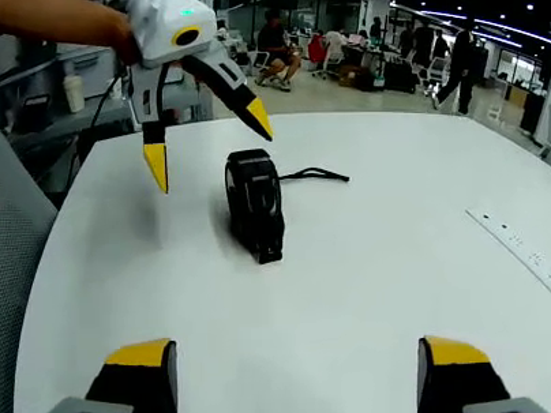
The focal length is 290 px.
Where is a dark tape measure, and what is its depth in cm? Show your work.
Position in the image: (250, 172)
Edges: (248, 150), (262, 263)
Apparent span = sqrt((262 - 248)^2 + (263 - 150)^2) = 114 px
Real span ≈ 11.3 cm
Depth = focal length * real span / apparent span = 290 * 11.3 / 114 = 28.7 cm
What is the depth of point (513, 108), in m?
4.031
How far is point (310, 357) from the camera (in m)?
0.200
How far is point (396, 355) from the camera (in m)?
0.204
